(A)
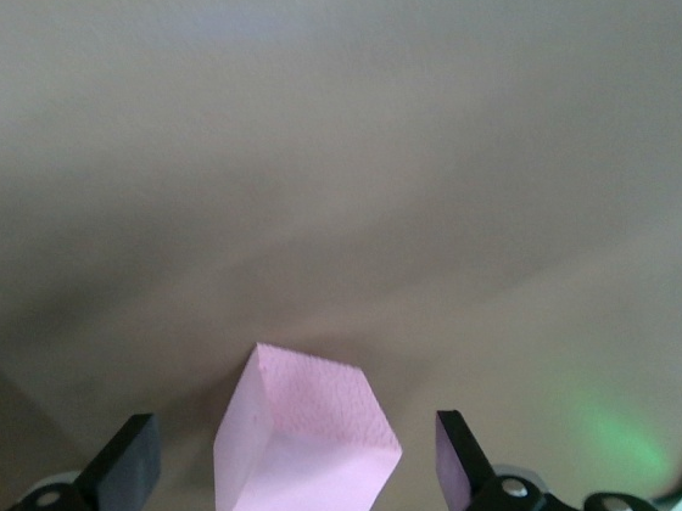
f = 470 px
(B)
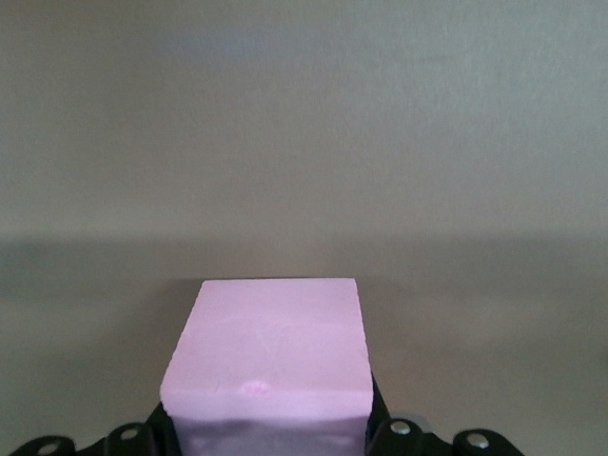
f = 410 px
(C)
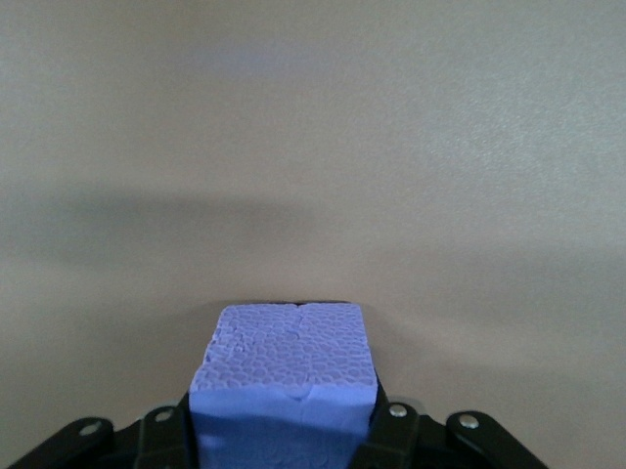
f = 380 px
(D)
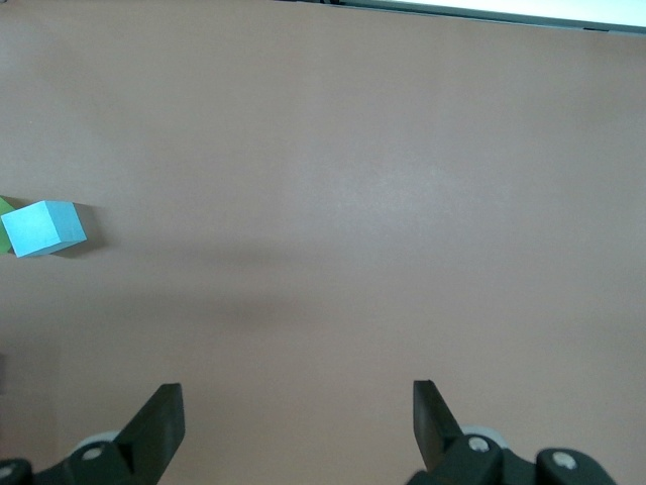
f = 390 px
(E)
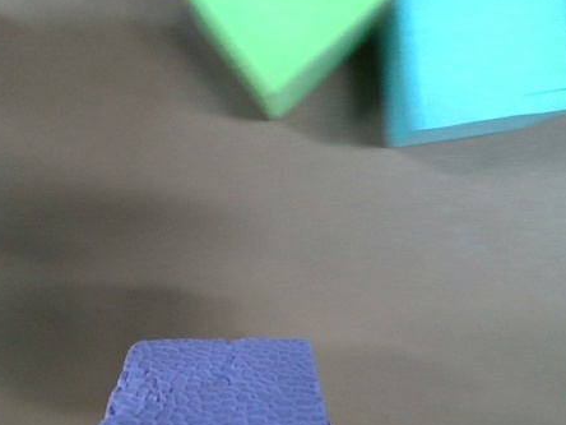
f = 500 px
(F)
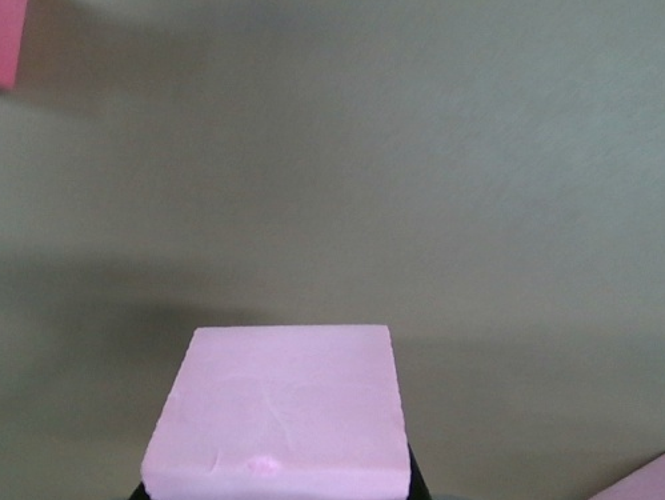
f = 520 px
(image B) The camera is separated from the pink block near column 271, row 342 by 136 millimeters.
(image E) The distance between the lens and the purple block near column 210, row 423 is 110 millimeters.
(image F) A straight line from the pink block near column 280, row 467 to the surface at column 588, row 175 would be 246 millimeters long.
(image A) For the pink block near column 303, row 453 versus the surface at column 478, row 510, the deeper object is the pink block near column 303, row 453.
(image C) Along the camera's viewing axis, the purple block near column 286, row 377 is 110 millimeters out.
